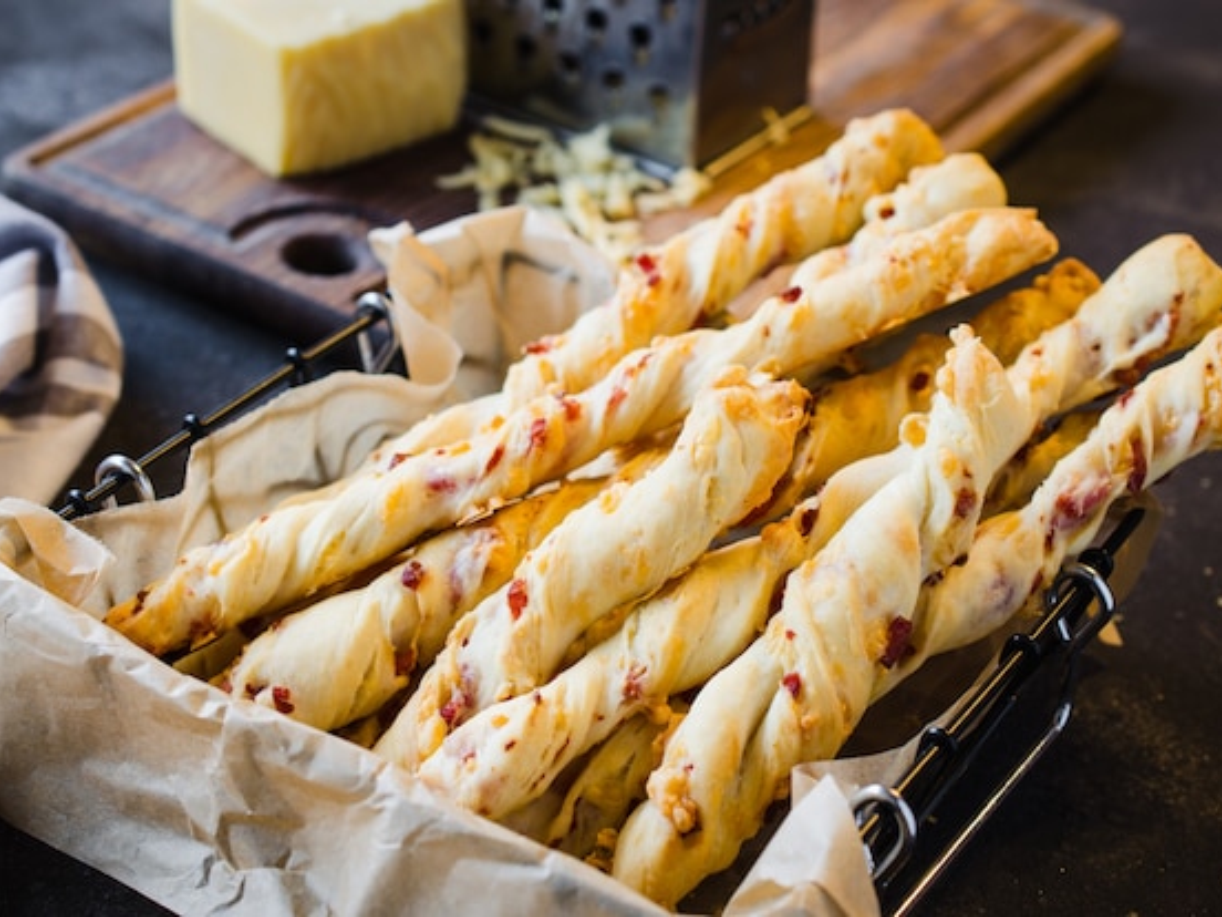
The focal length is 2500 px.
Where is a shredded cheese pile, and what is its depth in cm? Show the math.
Position in the image: (572, 182)
Edges: (472, 156), (689, 204)
Size in pixels = sqrt((689 - 472)^2 + (204 - 156)^2) = 222 px
Actual size: about 7.0 cm
Depth = focal length * actual size / size in pixels = 2500 * 7.0 / 222 = 78.8 cm
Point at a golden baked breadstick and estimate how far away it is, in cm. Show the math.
Position in the image: (565, 428)
Edges: (120, 627), (1037, 222)
Size in pixels = sqrt((1037 - 120)^2 + (627 - 222)^2) = 1002 px
Actual size: about 22.6 cm
Depth = focal length * actual size / size in pixels = 2500 * 22.6 / 1002 = 56.4 cm
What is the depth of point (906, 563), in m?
0.538
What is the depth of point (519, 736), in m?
0.514
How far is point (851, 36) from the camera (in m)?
0.876
